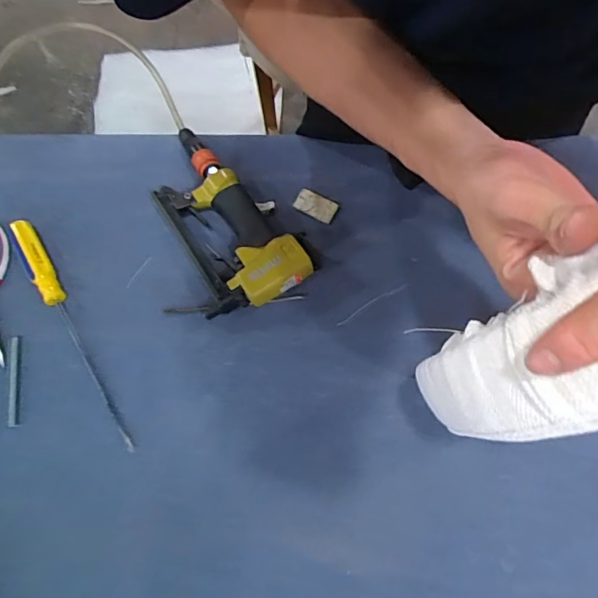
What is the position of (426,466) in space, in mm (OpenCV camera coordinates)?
(132, 173, 489)

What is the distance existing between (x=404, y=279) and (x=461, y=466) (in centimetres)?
21.2

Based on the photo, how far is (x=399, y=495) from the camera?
0.480m

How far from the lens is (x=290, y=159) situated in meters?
0.611

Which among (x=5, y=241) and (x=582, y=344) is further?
(x=5, y=241)

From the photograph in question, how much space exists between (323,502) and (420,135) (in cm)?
36.0

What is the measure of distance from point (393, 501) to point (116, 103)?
1.525 metres

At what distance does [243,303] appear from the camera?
1.785 ft

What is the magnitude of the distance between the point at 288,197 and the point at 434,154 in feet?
1.030

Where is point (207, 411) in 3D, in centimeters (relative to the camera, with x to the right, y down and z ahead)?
(-10.0, 12.3, 51.7)

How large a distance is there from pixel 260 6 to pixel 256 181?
252 millimetres

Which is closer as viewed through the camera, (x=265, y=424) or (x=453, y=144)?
(x=453, y=144)

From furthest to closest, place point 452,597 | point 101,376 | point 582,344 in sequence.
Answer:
1. point 101,376
2. point 452,597
3. point 582,344

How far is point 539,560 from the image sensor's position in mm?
464

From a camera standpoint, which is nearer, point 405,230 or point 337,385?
point 337,385

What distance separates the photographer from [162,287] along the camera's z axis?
558mm

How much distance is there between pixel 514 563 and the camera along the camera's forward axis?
1.521ft

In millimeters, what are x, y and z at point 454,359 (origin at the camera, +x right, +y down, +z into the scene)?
(85, 33, 260)

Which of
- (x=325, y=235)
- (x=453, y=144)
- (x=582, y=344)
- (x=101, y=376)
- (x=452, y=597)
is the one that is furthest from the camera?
(x=325, y=235)

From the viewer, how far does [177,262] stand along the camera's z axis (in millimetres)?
572

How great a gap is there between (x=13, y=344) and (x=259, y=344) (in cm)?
29.6

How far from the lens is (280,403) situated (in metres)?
0.514

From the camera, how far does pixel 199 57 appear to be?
1.597 metres
